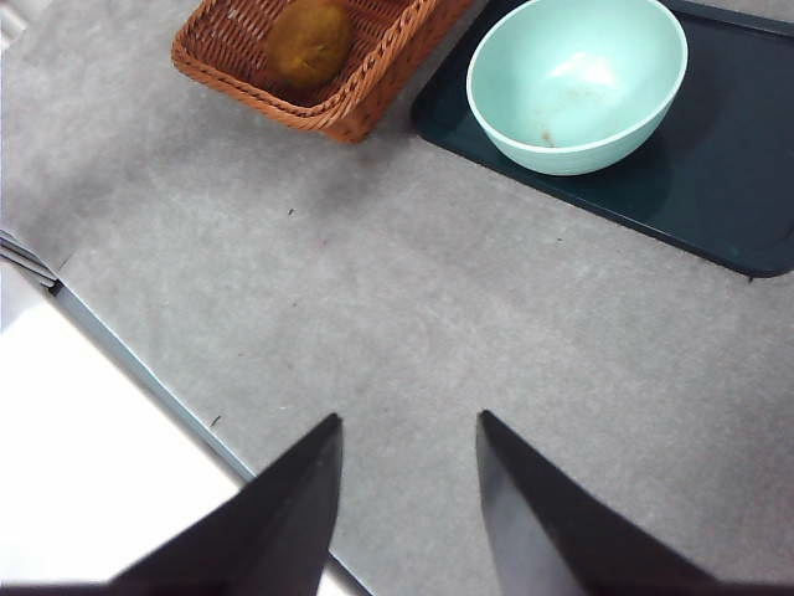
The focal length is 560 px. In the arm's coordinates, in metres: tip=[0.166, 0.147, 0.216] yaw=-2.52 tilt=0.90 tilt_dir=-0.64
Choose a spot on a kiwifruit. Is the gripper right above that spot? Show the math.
Kiwifruit: pixel (312, 41)
Where the gripper would land: (538, 522)
Error right in the picture ~ -0.122 m
Error up in the picture ~ 0.324 m
Picture right, in the arm's axes = (cos(yaw), sin(yaw)) = (cos(-2.52), sin(-2.52)) = (-0.813, -0.582)
Picture up, in the arm's axes = (-sin(yaw), cos(yaw)) = (0.582, -0.813)
Move = error right * picture right + error up * picture up = -0.122 * (-0.813, -0.582) + 0.324 * (0.582, -0.813) = (0.288, -0.192) m
Target = tip + move = (0.166, 0.147) + (0.288, -0.192) = (0.454, -0.045) m
Length of the move = sqrt(0.288**2 + (-0.192)**2) = 0.346 m
Lined up (within 0.02 m)? 0.346 >= 0.02, so no
